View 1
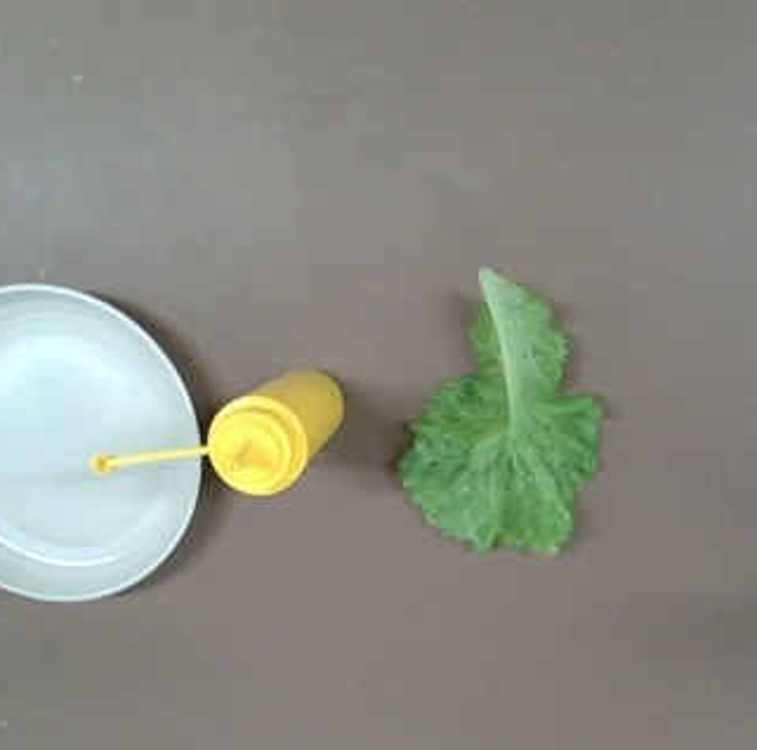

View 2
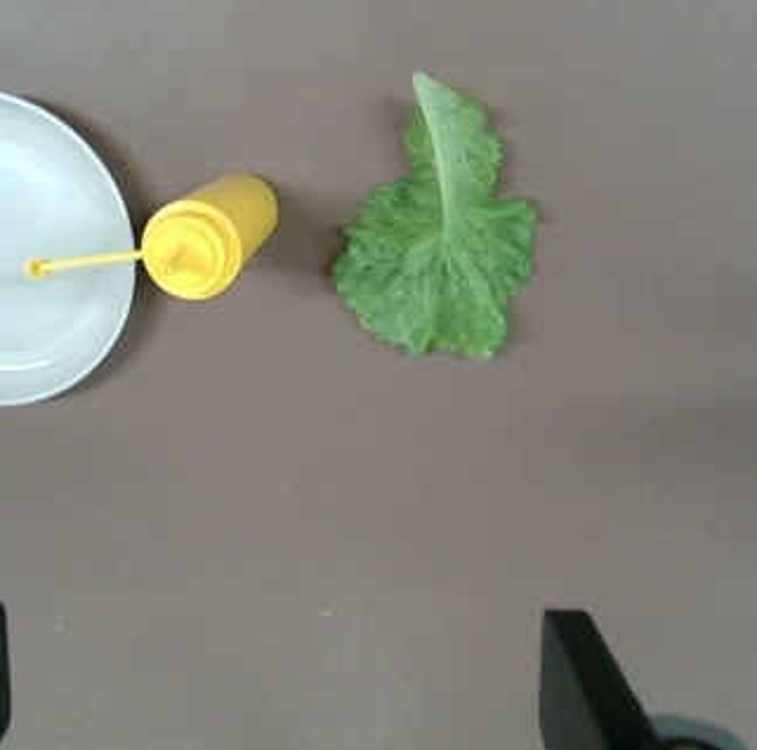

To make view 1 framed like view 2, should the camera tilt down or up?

down

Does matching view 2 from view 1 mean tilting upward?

no

